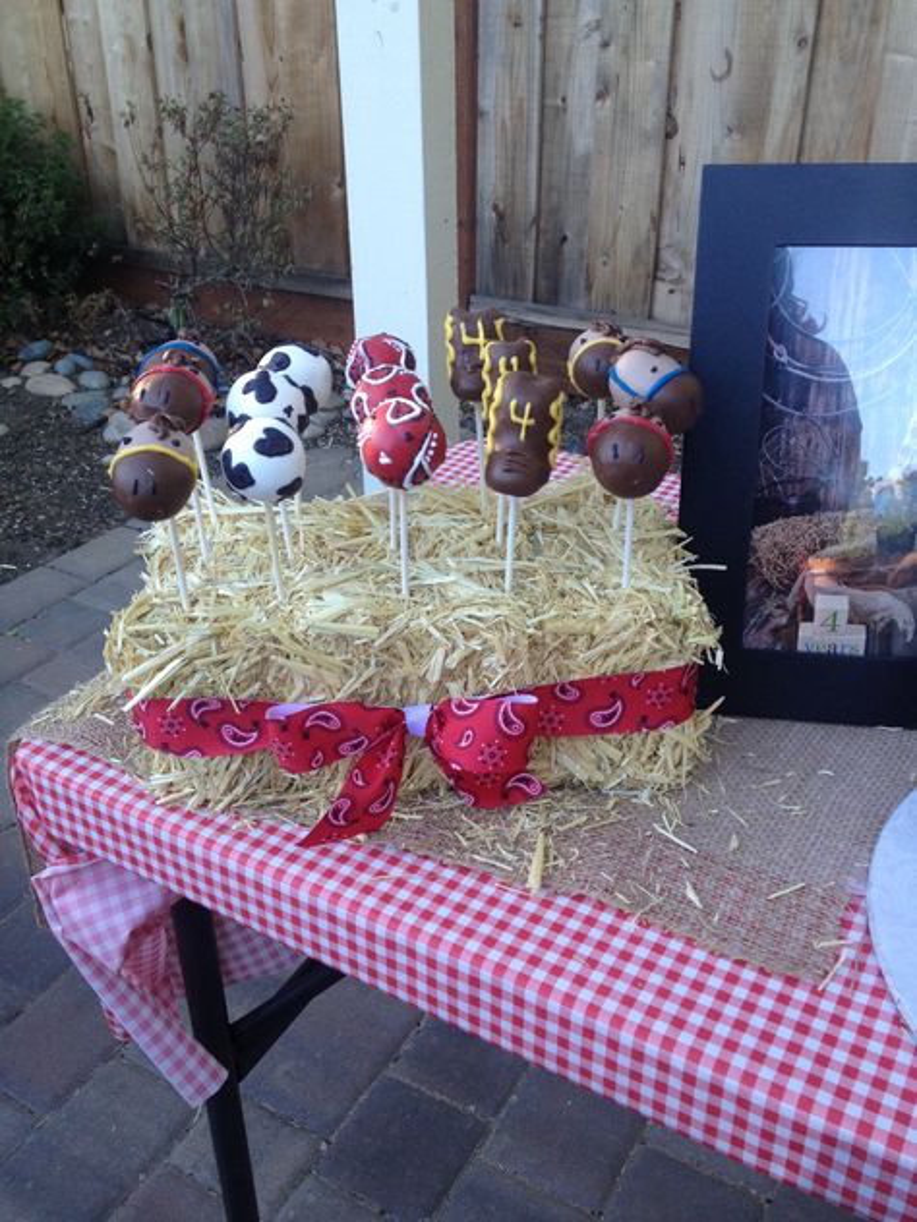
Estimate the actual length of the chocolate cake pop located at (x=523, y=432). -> roughly 0.060 metres
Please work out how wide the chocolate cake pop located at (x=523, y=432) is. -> roughly 0.035 metres
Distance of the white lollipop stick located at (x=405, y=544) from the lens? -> roughly 0.873 metres
